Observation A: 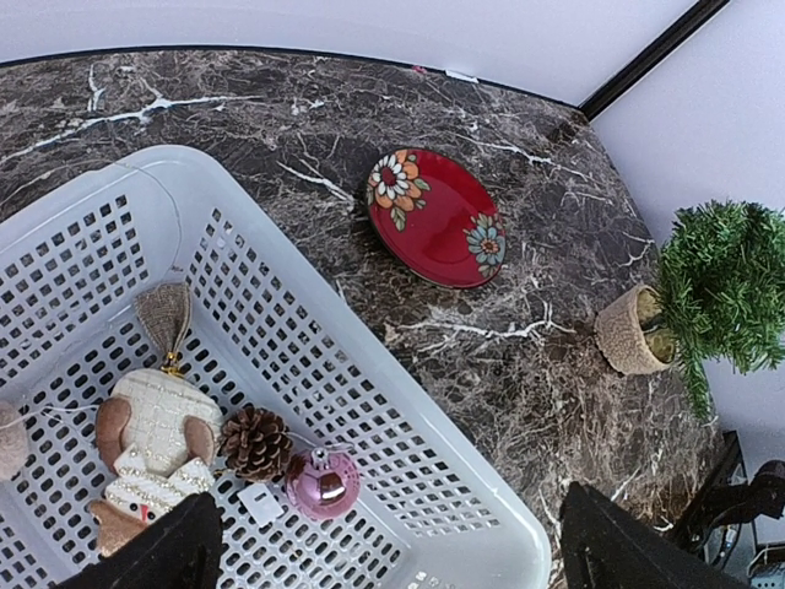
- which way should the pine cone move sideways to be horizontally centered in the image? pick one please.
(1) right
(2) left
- (1) right
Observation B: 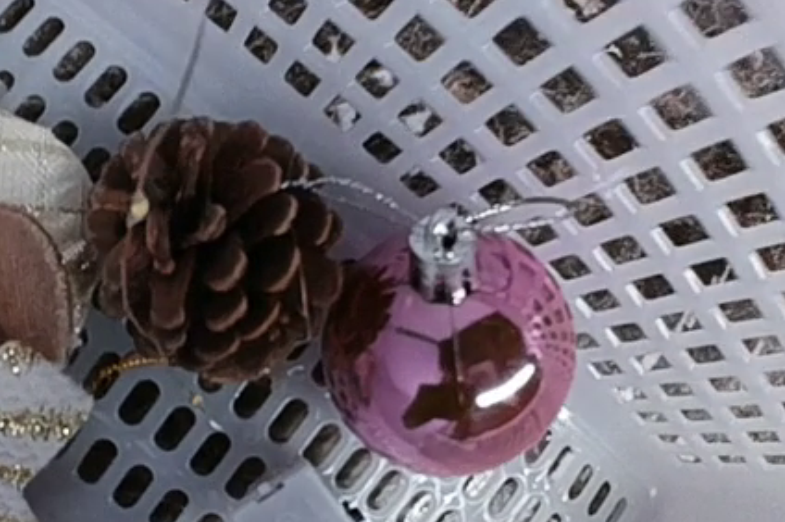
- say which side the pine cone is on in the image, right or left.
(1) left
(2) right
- (1) left
